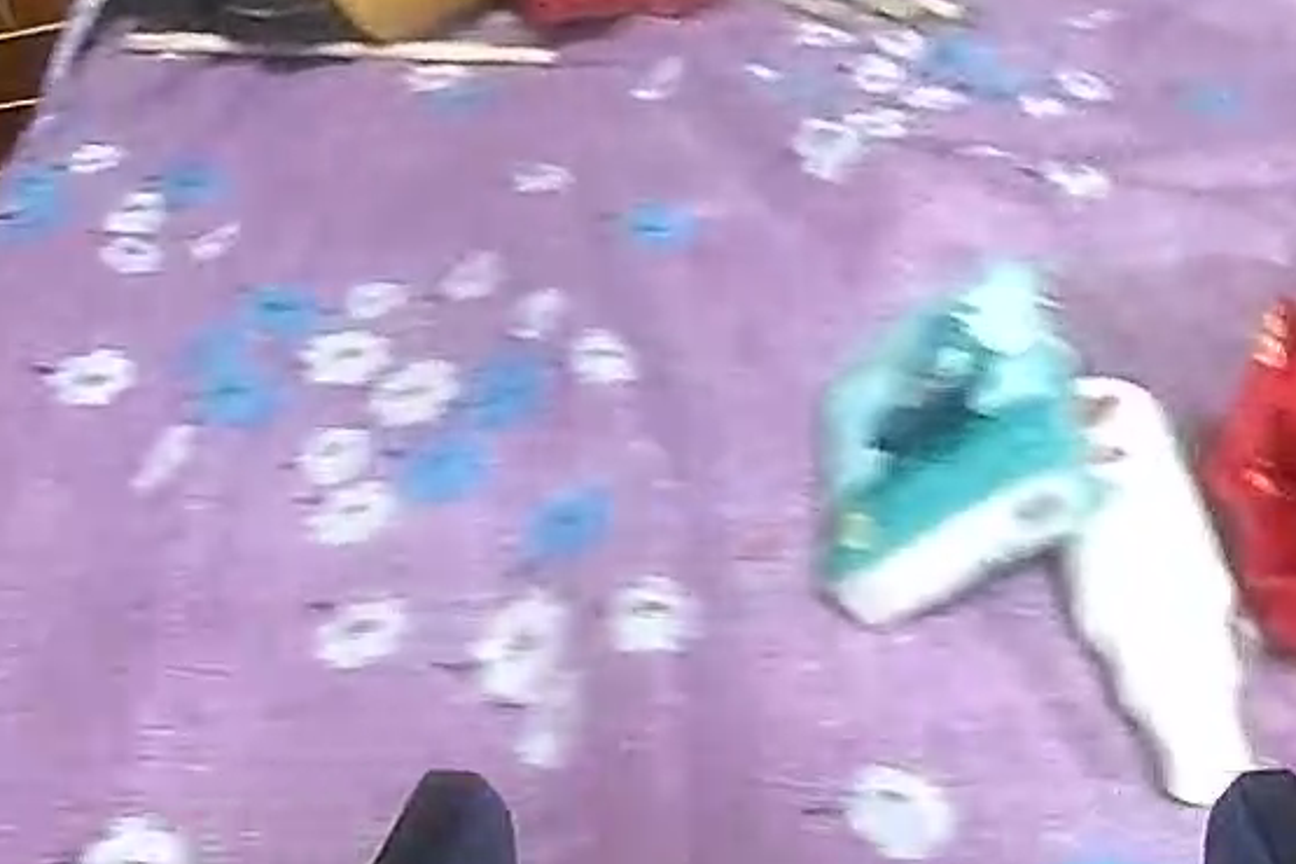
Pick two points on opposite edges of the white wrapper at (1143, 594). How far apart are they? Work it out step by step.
Physical span: about 3.0 cm
Edges: (1071, 614), (1227, 572)
Span in the image = sqrt((1227 - 1071)^2 + (614 - 572)^2) = 162 px
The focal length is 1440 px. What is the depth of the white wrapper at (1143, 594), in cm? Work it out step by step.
Distance from the camera = focal length * physical span / span in the image = 1440 * 3.0 / 162 = 26.7 cm
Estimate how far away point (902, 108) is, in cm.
47.9
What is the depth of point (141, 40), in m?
0.53
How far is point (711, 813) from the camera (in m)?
0.25
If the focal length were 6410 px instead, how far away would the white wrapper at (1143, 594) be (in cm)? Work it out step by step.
Distance from the camera = focal length * physical span / span in the image = 6410 * 3.0 / 162 = 118.7 cm
